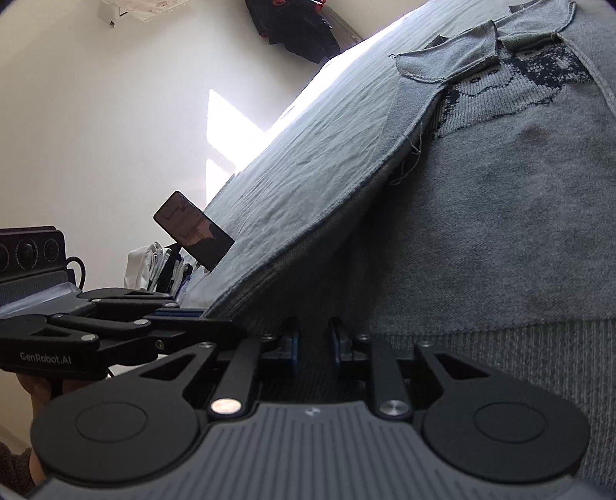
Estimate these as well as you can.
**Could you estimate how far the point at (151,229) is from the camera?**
150.8 cm

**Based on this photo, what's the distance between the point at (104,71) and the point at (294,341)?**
226.4 cm

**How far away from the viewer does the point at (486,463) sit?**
3.5 cm

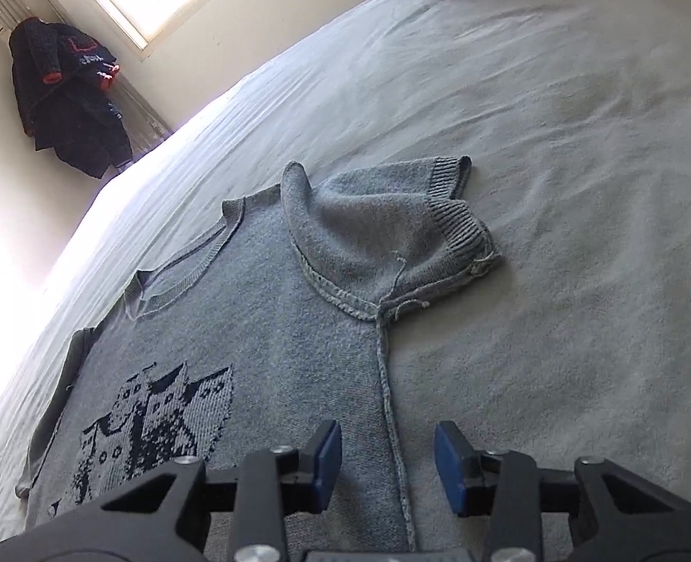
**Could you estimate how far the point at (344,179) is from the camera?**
31.8 cm

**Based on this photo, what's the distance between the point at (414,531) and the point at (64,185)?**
260.9 cm

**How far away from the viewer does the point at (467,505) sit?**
8.5 cm

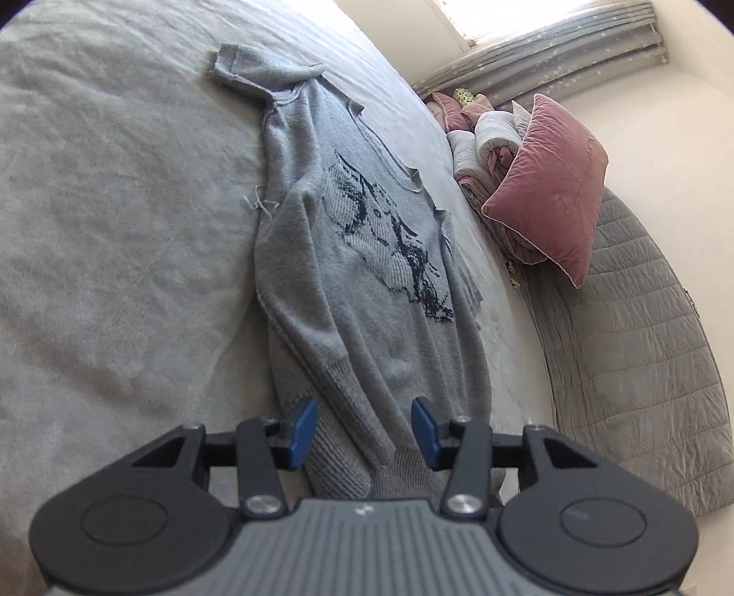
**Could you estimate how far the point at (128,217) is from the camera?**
12.7 cm

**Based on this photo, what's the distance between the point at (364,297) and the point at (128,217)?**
17.9 cm

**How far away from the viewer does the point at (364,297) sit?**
26.4 cm

